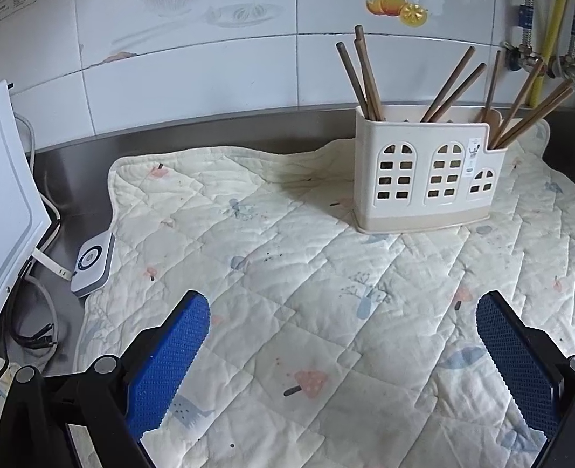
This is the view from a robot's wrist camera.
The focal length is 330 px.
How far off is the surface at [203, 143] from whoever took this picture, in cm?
46.0
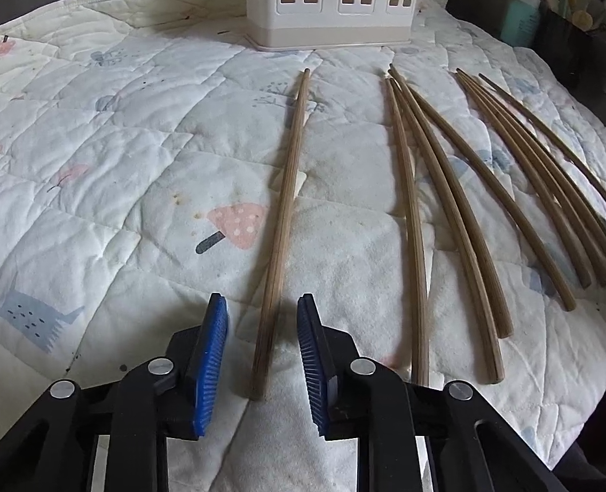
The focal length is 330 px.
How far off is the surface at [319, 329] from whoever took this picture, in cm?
9.7
